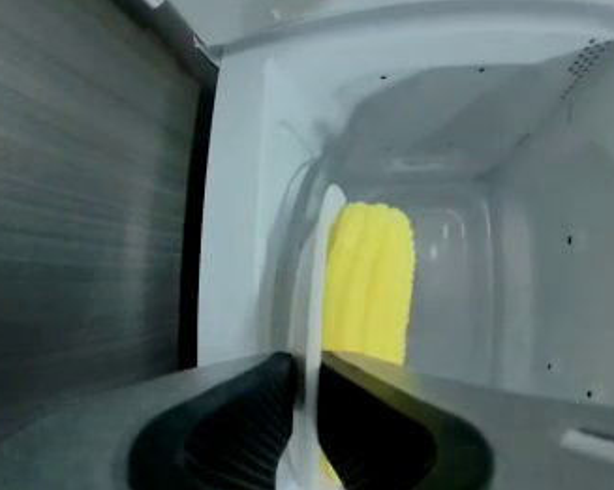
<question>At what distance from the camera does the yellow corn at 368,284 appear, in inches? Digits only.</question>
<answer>5.4</answer>
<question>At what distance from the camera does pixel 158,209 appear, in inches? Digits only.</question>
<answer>4.8</answer>
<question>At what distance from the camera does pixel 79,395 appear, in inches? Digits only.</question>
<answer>3.2</answer>
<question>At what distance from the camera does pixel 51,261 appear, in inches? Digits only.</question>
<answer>3.0</answer>
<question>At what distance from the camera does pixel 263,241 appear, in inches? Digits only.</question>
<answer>4.9</answer>
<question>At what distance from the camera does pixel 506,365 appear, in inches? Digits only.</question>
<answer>10.6</answer>
